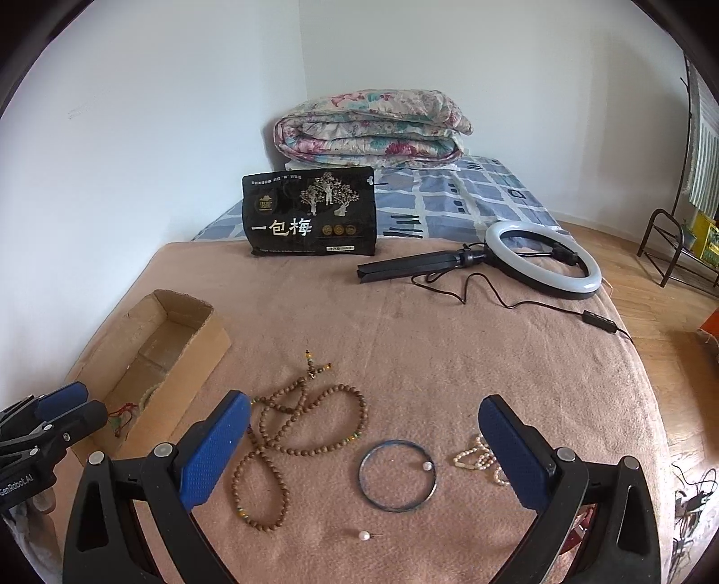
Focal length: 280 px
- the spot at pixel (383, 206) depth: 0.668 meters
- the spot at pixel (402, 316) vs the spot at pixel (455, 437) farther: the spot at pixel (402, 316)
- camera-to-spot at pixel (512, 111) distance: 0.993 meters
